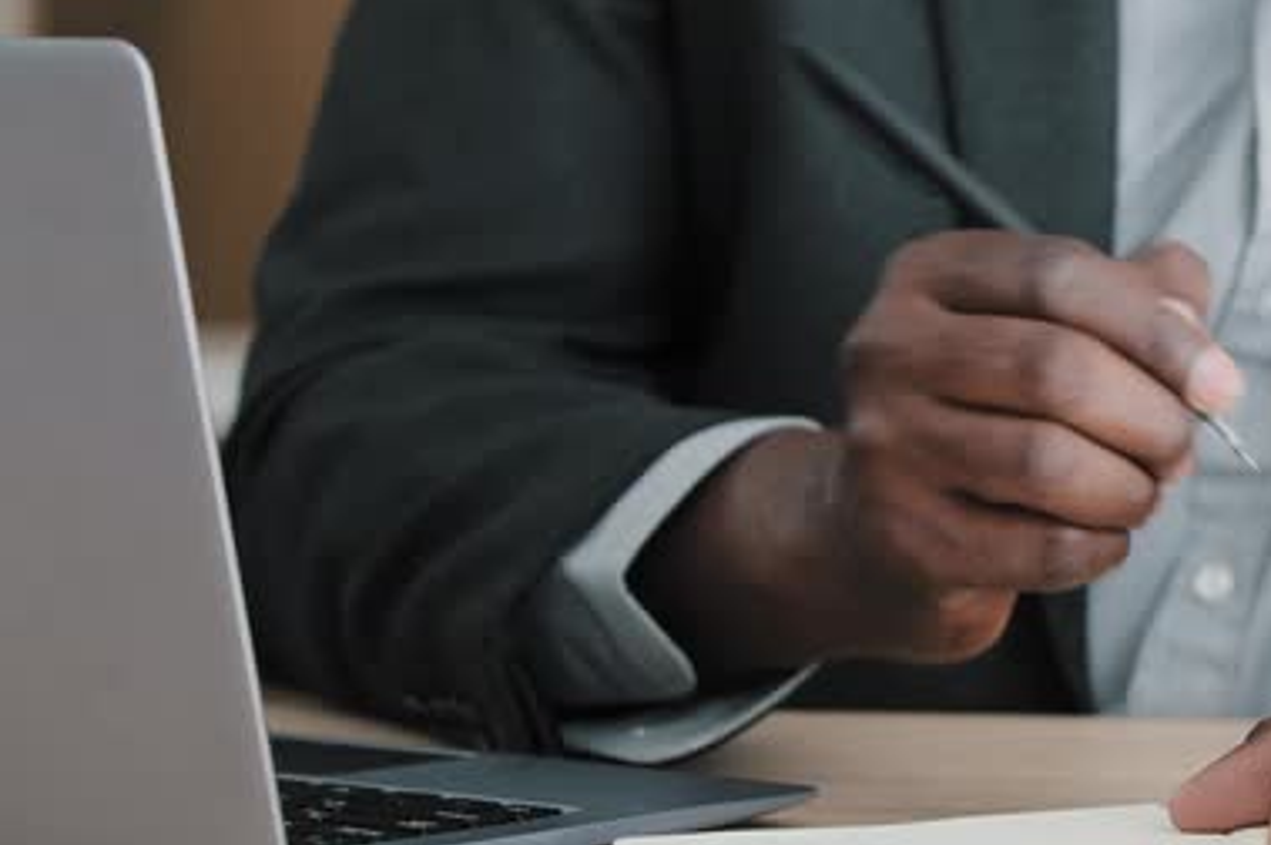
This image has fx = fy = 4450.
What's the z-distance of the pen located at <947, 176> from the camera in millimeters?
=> 897 mm
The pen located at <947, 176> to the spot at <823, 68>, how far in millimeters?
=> 40 mm
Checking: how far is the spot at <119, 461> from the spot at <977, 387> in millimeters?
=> 167 mm
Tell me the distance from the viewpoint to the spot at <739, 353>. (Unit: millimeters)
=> 968 mm
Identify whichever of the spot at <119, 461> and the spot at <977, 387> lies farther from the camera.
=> the spot at <977, 387>
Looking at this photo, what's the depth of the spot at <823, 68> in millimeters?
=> 916 mm
